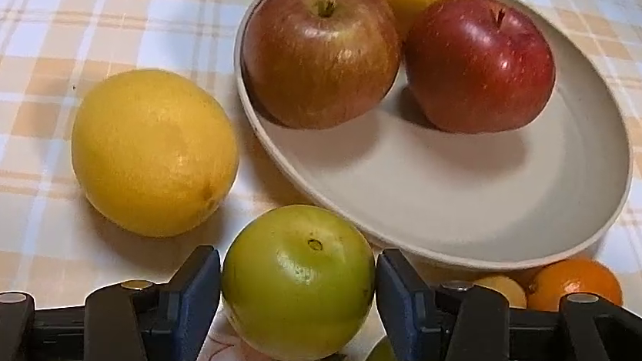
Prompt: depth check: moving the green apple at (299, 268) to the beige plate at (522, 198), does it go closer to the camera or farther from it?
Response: farther

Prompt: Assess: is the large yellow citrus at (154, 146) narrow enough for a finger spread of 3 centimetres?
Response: nope

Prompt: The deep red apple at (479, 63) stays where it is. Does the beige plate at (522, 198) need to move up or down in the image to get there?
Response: up

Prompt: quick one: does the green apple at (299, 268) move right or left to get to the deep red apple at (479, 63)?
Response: right

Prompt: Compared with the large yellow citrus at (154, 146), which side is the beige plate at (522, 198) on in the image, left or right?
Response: right

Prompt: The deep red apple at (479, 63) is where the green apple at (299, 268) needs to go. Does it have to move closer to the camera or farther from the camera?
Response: farther

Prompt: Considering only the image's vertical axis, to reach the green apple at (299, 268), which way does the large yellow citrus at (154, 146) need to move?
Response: down

